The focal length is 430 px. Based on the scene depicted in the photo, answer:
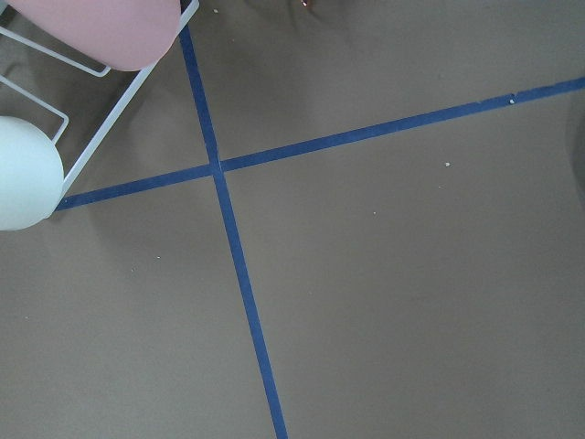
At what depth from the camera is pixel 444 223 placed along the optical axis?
375 mm

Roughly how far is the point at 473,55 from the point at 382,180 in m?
0.132

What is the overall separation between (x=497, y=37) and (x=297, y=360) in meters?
0.331

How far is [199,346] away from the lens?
1.232ft

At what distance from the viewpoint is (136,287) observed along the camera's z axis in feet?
1.213

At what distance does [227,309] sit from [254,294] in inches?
1.08

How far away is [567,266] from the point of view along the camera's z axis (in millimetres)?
382

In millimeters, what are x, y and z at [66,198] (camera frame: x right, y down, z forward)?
(-193, -20, 362)

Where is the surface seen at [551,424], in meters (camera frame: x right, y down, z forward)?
(0.240, 0.188, 0.392)

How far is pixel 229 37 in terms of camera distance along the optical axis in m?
0.357

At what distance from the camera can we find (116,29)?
0.811 ft

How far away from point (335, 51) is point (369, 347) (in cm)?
26.0

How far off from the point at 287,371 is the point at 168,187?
193 millimetres

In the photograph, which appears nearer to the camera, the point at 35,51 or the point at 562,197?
the point at 35,51

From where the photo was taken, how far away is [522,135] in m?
0.372

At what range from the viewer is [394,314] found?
1.244 ft

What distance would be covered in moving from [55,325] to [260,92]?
0.268m

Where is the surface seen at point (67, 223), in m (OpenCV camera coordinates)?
(-0.193, 0.001, 0.364)

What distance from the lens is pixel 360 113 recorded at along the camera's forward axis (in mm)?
365
